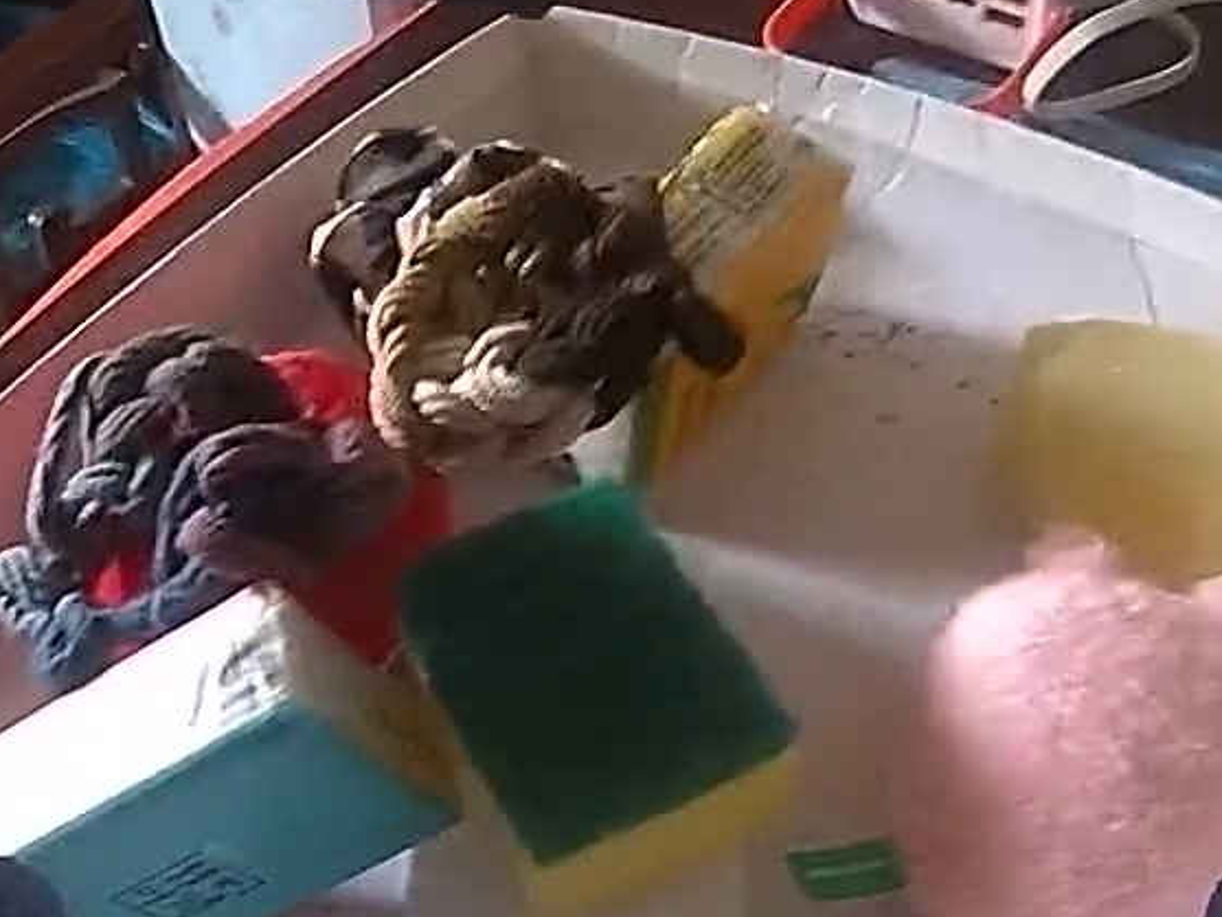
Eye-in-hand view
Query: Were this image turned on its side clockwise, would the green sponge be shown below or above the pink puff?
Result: above
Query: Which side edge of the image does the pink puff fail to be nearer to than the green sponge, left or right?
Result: left
